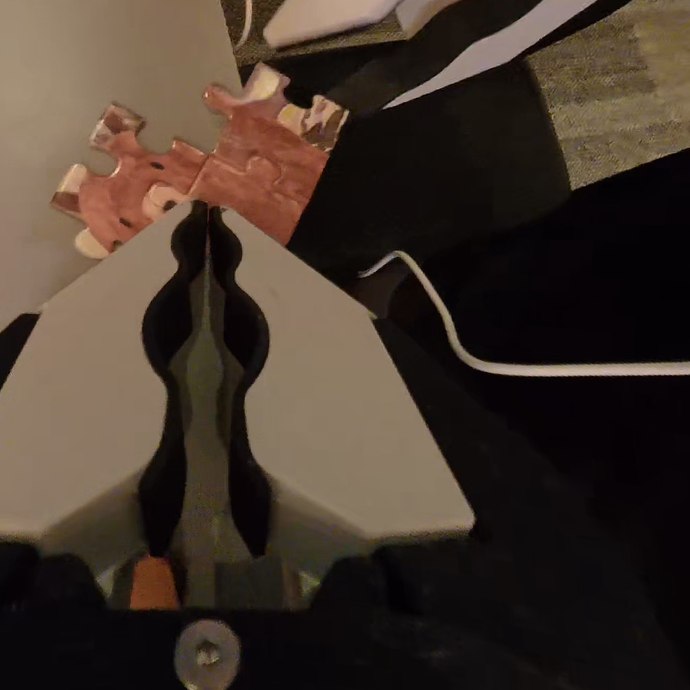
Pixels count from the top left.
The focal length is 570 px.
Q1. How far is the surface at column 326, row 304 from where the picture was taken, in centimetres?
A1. 10.1 centimetres

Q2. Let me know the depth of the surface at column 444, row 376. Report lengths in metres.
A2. 0.092 metres

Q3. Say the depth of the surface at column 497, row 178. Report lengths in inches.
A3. 10.7 inches

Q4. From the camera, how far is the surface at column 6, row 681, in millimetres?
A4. 47 millimetres

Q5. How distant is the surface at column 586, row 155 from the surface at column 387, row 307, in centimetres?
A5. 109.9 centimetres

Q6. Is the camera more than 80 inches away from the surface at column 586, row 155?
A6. no

